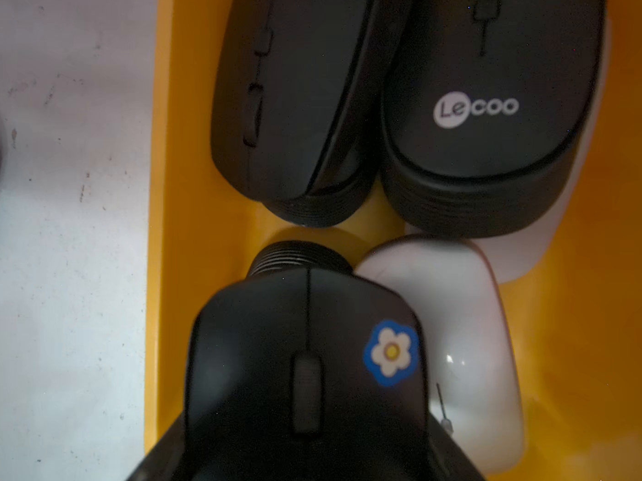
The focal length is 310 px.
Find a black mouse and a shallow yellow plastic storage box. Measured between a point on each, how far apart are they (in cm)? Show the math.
Black mouse: pixel (312, 32), depth ≈ 9.2 cm
Shallow yellow plastic storage box: pixel (636, 313), depth ≈ 9.7 cm
Gap in the image plane ≈ 12.9 cm
Depth gap = 9.7 − 9.2 = 0.5 cm
Distance = √(gap in the image plane² + depth gap²) = √(12.9² + 0.5²) = 12.9 cm
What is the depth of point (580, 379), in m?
0.12
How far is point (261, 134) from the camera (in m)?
0.10
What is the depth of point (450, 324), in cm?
11.8
